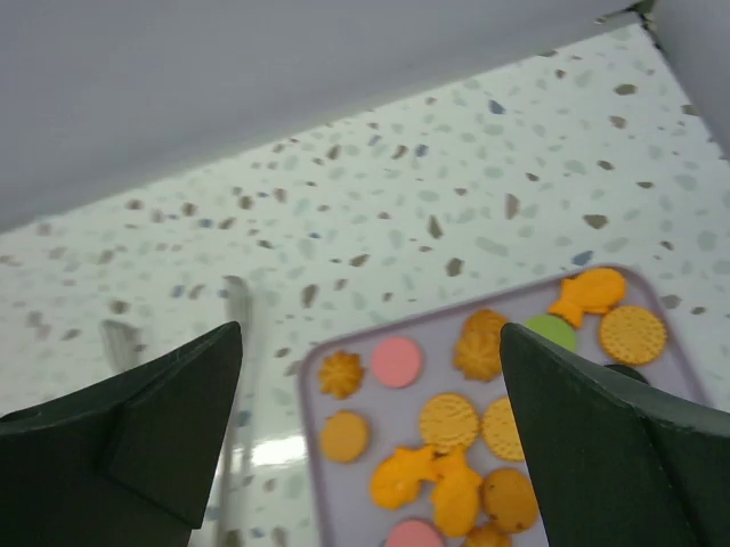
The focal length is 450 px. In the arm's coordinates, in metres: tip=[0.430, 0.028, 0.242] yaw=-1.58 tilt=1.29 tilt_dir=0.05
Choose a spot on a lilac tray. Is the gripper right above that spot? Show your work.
Lilac tray: pixel (350, 523)
Where the gripper would land: (430, 416)
Error right in the picture ≈ -0.068 m
Error up in the picture ≈ -0.080 m
Picture right, in the arm's axes = (cos(yaw), sin(yaw)) = (cos(-1.58), sin(-1.58)) = (-0.009, -1.000)
Picture up, in the arm's axes = (-sin(yaw), cos(yaw)) = (1.000, -0.009)
Move = error right × picture right + error up × picture up = -0.068 × (-0.009, -1.000) + (-0.080) × (1.000, -0.009) = (-0.079, 0.069) m
Target = tip + move = (0.430, 0.028) + (-0.079, 0.069) = (0.351, 0.097) m
Distance to move = √((-0.079)² + 0.069²) = 0.105 m
Lined up (within 0.02 m)? 0.105 ≥ 0.02, so no
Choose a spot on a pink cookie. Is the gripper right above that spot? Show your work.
Pink cookie: pixel (396, 364)
Where the gripper would land: (430, 416)
Error right in the picture ≈ -0.027 m
Error up in the picture ≈ 0.045 m
Picture right, in the arm's axes = (cos(yaw), sin(yaw)) = (cos(-1.58), sin(-1.58)) = (-0.009, -1.000)
Picture up, in the arm's axes = (-sin(yaw), cos(yaw)) = (1.000, -0.009)
Move = error right × picture right + error up × picture up = -0.027 × (-0.009, -1.000) + 0.045 × (1.000, -0.009) = (0.045, 0.027) m
Target = tip + move = (0.430, 0.028) + (0.045, 0.027) = (0.475, 0.055) m
Distance to move = √(0.045² + 0.027²) = 0.052 m
Lined up (within 0.02 m)? 0.052 ≥ 0.02, so no
